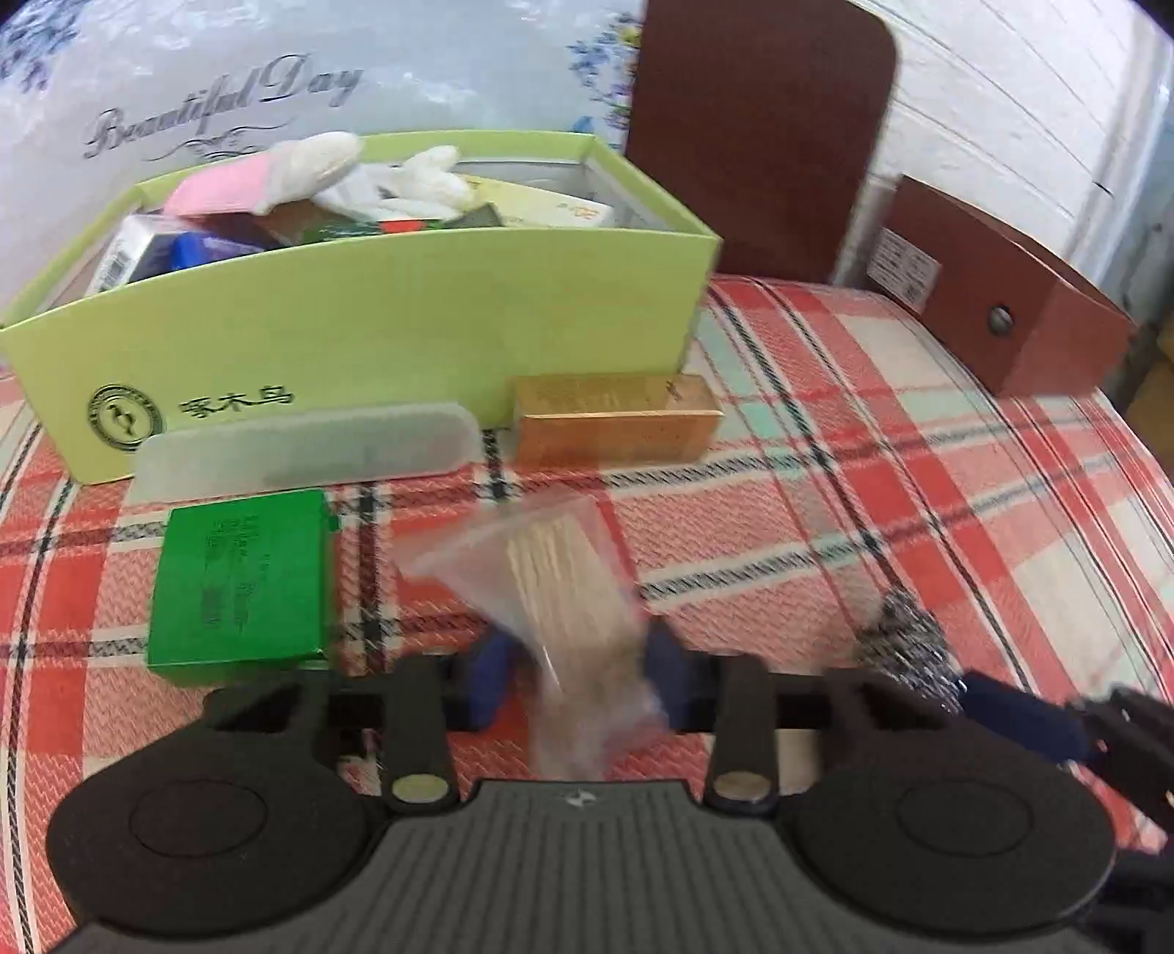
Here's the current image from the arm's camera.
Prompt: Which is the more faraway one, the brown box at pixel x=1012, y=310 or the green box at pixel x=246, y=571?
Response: brown box

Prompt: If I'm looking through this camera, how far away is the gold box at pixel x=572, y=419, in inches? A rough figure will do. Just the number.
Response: 8

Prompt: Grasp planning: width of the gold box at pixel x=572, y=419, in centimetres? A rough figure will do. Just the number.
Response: 4

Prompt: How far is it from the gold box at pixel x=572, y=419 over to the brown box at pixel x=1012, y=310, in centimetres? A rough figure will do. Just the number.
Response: 35

